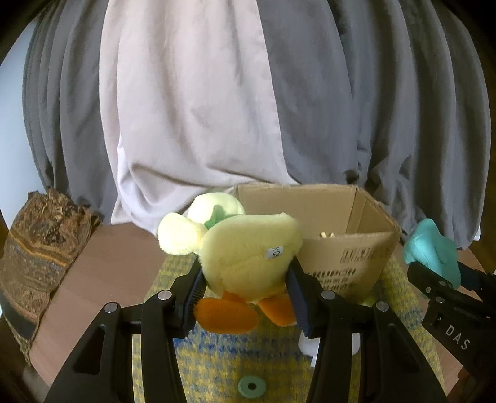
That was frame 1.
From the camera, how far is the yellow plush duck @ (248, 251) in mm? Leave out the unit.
99
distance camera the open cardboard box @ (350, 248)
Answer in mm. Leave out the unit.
201
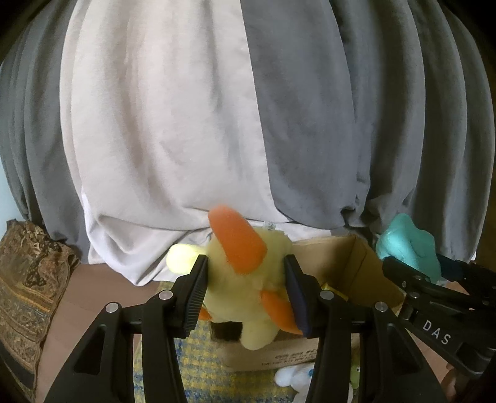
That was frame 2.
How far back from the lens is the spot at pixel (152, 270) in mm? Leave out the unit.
380
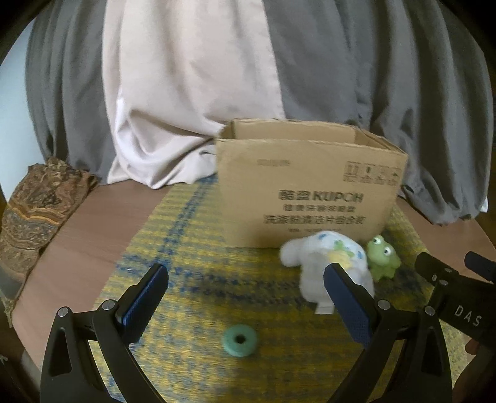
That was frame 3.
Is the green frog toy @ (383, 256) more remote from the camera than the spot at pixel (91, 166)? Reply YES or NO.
NO
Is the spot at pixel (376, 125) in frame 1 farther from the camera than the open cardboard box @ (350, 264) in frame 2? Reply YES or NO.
YES
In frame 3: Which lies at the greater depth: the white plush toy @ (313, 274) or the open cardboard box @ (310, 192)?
open cardboard box
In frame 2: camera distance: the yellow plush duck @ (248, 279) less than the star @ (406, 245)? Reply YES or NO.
YES
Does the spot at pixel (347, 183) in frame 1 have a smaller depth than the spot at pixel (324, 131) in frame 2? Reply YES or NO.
NO
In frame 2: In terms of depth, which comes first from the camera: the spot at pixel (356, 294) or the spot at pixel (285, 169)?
spot at pixel (356, 294)
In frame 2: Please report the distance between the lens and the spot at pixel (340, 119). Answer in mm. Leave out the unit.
265
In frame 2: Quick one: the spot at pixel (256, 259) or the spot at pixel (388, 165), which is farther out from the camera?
spot at pixel (388, 165)
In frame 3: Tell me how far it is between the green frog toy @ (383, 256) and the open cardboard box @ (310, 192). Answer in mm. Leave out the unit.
114
